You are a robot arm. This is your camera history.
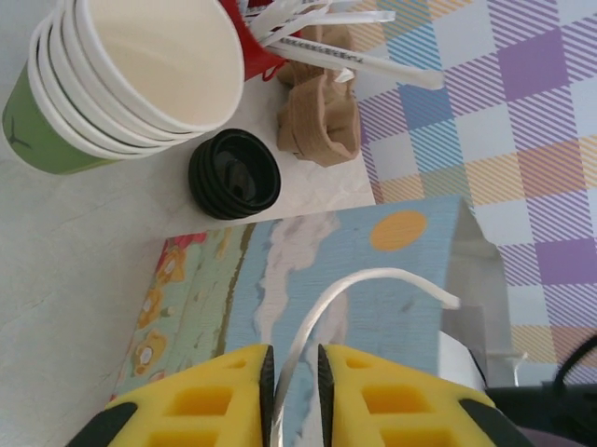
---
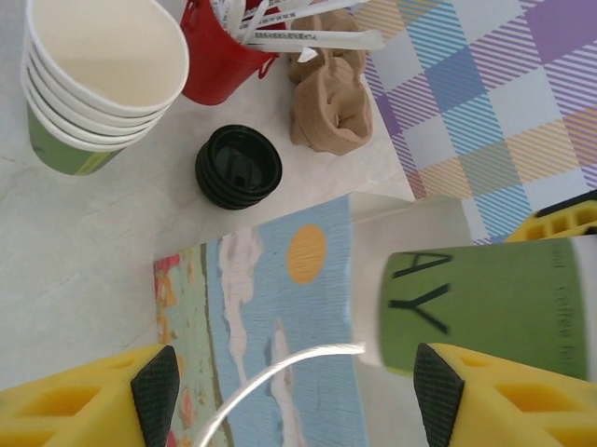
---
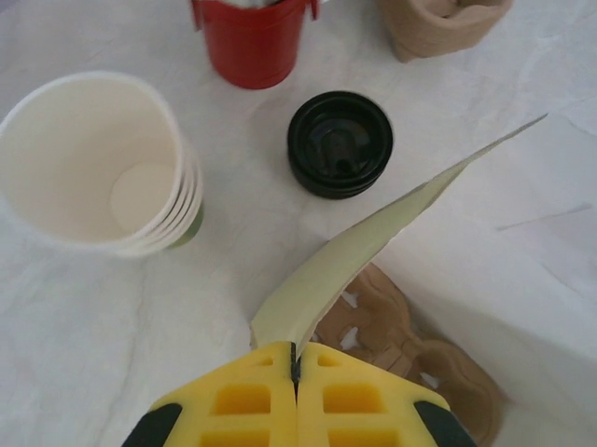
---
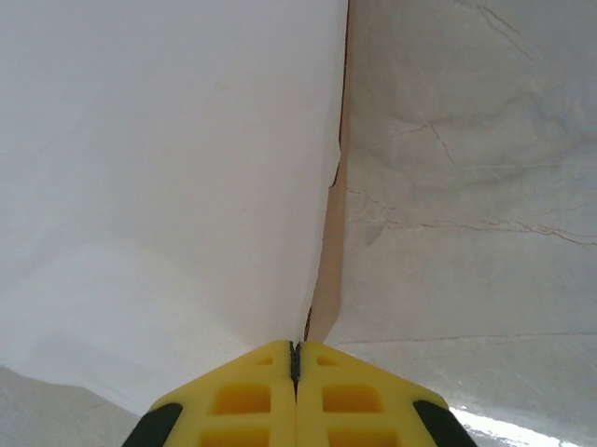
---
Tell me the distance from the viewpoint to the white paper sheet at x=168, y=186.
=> The camera's distance to the white paper sheet at x=168, y=186 comes out to 18.0 centimeters.
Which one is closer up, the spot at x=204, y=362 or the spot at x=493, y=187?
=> Looking at the spot at x=204, y=362 and the spot at x=493, y=187, what sits nearer the lens is the spot at x=493, y=187.
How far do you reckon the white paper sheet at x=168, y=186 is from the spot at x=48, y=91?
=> Going straight from the white paper sheet at x=168, y=186 to the spot at x=48, y=91 covers 8.6 centimeters.
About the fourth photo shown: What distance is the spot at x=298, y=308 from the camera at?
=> Seen from the camera, the spot at x=298, y=308 lies at a depth of 16.9 centimeters.
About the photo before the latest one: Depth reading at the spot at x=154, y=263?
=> Seen from the camera, the spot at x=154, y=263 lies at a depth of 33.5 centimeters.
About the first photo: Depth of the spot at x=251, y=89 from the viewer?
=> Seen from the camera, the spot at x=251, y=89 lies at a depth of 48.3 centimeters.
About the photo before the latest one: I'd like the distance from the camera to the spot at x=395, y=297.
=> The distance from the camera to the spot at x=395, y=297 is 31.3 centimeters.
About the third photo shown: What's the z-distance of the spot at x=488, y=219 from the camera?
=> Judging by eye, the spot at x=488, y=219 is 36.8 centimeters from the camera.
